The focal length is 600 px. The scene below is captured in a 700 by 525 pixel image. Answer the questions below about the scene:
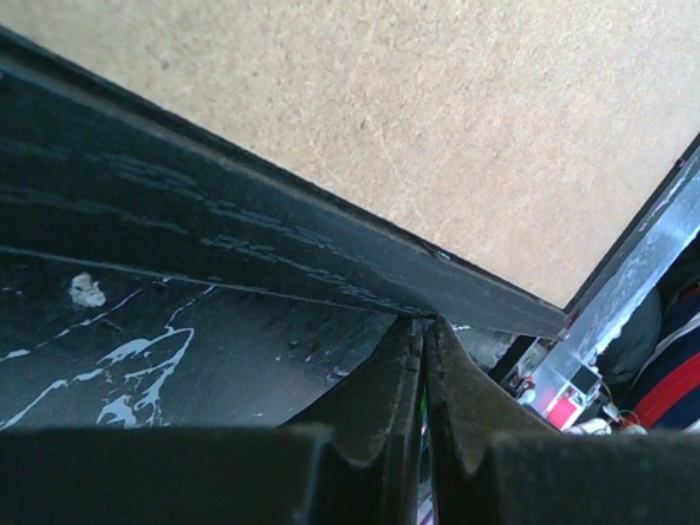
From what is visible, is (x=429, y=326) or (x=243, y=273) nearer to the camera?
(x=243, y=273)

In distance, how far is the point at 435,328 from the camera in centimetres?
12.9

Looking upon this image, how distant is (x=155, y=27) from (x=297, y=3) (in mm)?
17

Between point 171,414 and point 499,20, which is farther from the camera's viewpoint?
point 171,414

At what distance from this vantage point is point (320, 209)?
0.092 metres

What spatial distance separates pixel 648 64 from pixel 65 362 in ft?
0.528

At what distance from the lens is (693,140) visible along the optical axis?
27.8 centimetres

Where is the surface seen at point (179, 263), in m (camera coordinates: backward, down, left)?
(-0.079, 0.000, 0.021)

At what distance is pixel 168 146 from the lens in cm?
6.6

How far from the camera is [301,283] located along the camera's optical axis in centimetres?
10.3

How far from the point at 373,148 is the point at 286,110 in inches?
0.87

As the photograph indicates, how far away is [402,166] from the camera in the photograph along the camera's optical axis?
4.14 inches

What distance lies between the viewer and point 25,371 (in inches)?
3.40

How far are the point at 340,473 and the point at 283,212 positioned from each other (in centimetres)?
5.1

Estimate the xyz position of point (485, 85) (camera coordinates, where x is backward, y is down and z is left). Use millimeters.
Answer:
(-107, -33, -25)

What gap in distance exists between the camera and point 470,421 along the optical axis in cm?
8.0

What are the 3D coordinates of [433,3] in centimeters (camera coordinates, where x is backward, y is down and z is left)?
(-8.3, -3.7, -1.2)

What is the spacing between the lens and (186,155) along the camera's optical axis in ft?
0.223

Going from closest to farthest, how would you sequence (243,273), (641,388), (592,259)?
(243,273)
(592,259)
(641,388)

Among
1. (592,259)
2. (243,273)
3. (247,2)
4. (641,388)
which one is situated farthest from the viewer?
(641,388)

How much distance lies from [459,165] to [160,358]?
66mm

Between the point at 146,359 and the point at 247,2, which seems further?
the point at 146,359
